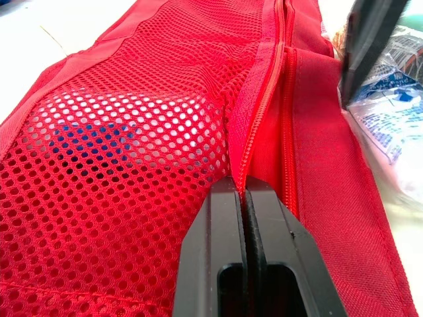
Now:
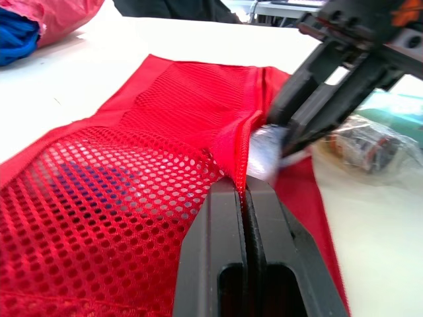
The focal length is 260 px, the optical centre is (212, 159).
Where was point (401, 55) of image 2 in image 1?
out of view
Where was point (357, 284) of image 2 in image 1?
[406, 216]
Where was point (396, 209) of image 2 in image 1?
out of view
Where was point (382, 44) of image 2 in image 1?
out of view
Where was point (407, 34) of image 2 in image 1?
out of view
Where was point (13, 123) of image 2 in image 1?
[7, 72]
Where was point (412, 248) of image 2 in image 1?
out of view
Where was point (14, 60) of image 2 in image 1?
out of view
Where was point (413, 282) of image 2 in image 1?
out of view
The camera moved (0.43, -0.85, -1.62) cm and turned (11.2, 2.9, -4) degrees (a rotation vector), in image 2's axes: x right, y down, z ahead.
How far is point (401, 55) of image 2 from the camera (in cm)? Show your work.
Match in image 1: out of view, so can't triangulate
Estimated depth ≈ 11.6 cm
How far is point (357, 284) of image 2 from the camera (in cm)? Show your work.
Match in image 1: (406, 216)
Lens distortion: small
Corrected for the turn = (406, 216) rotated by (-11.2, -2.9, 4) degrees = (392, 283)
Disparity in x = 392 - 357 = 35 px
Pixels from centre = 392 - 212 = 180 px
Depth = (focal length * move right - pixels from centre * move ahead) / disparity = (260 * 0.43 - 180 * (-1.62)) / 35 = (111.8 - (-291.6)) / 35 = 403.4 / 35 = 11.5 cm
